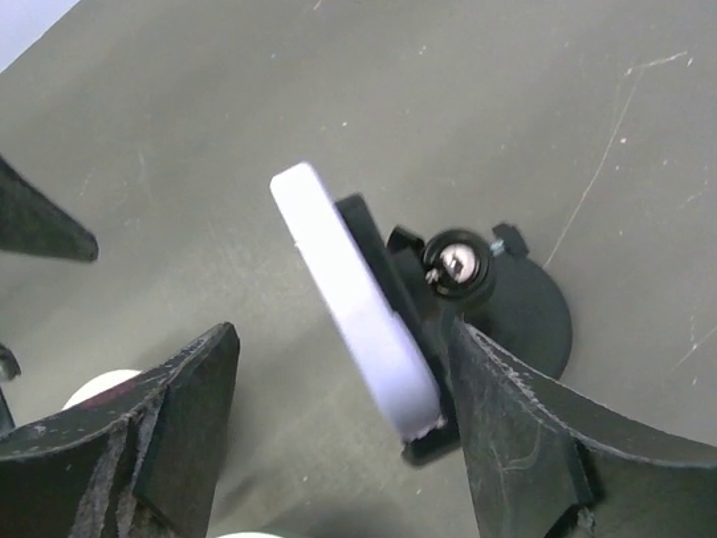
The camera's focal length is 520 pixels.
Depth check: which is nearer the camera, pixel column 495, row 196 or pixel column 313, row 220?
1: pixel column 495, row 196
2: pixel column 313, row 220
2
Need to know the nearer one: pixel column 80, row 244 or pixel column 550, row 490.
1: pixel column 80, row 244
2: pixel column 550, row 490
2
What's the depth to pixel column 418, row 198?
1: 84.4cm
2: 17.7cm
3: 8.1cm
4: 38.6cm
4
Depth estimate for pixel column 512, row 143, please.
1: 68.2cm
2: 37.6cm
2
Distance of pixel column 285, row 122 from the lens?
1: 92.6cm
2: 43.9cm
3: 195.1cm
2
How far is pixel column 313, row 220 away from pixel column 512, row 143?
1: 17.3cm
2: 10.4cm
3: 48.6cm
4: 29.0cm
4
